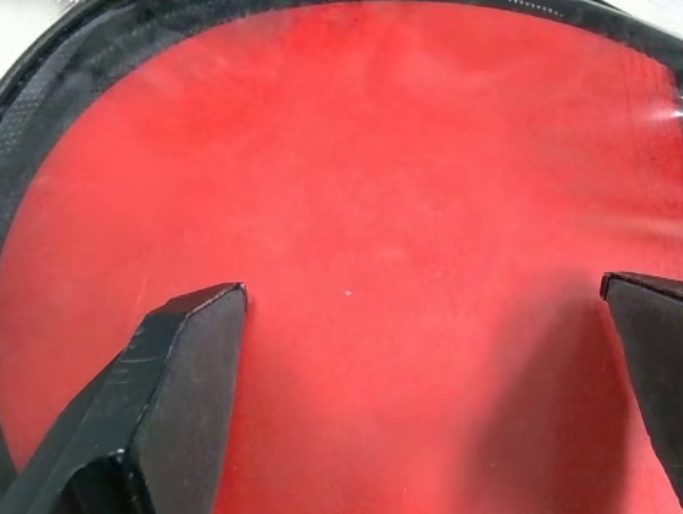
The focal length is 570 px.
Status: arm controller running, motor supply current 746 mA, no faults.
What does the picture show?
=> It shows two dark gripper fingers over a smooth red surface with a curved black rim around it.
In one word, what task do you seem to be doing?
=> Grasping
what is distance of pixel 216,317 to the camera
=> 89 mm
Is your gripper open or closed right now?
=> Your question has a clear answer: my gripper is open.
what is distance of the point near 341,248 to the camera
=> 114 mm
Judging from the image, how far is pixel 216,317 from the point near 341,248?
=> 33 mm
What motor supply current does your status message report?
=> 746 mA
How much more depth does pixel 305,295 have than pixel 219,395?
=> 23 mm
